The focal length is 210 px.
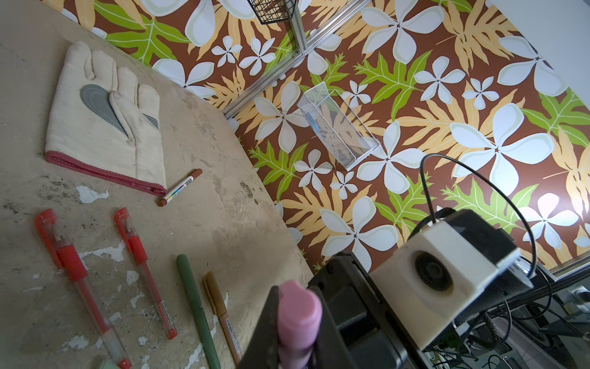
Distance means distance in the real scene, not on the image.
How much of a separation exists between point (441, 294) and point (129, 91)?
48.3 cm

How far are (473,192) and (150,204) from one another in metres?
0.847

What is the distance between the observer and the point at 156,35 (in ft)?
1.573

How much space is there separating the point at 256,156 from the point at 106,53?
516mm

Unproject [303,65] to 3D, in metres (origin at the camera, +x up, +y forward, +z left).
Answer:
(0.424, 0.802, -0.039)

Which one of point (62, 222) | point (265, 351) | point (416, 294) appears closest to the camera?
point (265, 351)

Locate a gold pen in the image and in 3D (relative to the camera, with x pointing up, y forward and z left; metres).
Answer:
[220,306], at (-0.161, 0.287, 0.101)

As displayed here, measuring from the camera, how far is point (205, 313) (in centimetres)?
27.3

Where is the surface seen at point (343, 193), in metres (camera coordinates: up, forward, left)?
(-0.039, 0.749, -0.180)

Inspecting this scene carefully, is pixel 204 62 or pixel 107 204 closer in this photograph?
pixel 107 204

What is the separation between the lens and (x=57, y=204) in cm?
19.8

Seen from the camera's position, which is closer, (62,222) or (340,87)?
(62,222)

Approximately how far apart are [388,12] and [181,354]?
1.003 m

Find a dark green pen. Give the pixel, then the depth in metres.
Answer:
(195, 306), 0.256 metres

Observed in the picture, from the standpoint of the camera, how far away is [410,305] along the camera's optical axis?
13.1 centimetres

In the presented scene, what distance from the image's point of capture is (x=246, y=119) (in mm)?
859

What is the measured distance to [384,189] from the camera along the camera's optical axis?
714 mm

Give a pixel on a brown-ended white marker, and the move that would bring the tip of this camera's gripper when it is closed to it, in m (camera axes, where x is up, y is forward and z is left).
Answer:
(179, 187), offset (0.043, 0.249, 0.188)

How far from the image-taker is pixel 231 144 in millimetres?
687

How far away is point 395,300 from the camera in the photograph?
14.1 centimetres
